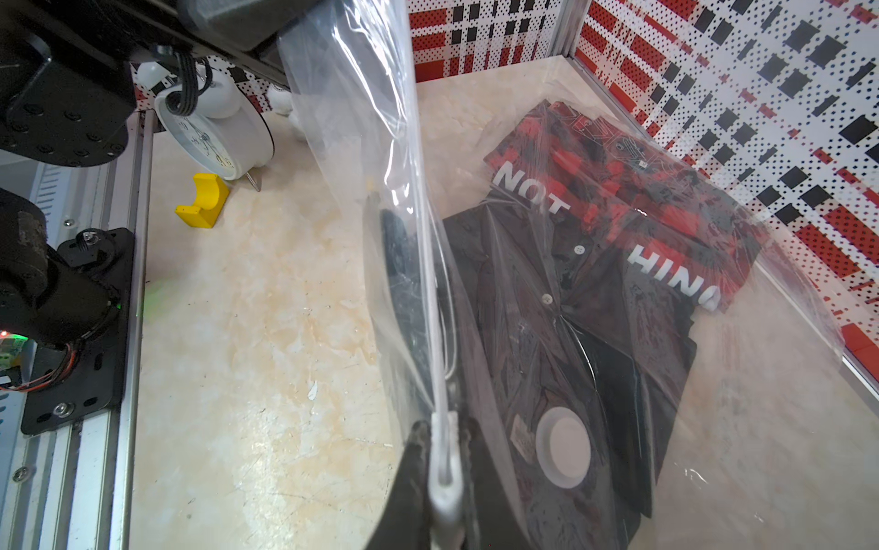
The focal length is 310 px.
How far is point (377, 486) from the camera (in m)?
0.276
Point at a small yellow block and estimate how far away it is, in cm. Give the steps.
Position in the image: (199, 214)
Edge pixels: (190, 225), (217, 176)
Span in pixels = sqrt((217 - 190)^2 + (225 - 176)^2) = 56 px
Physical span ≈ 6.6 cm
Depth = focal length * physical span / span in pixels = 310 * 6.6 / 56 = 36.5 cm
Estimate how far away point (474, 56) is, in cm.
60.0
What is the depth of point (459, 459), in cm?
7.5
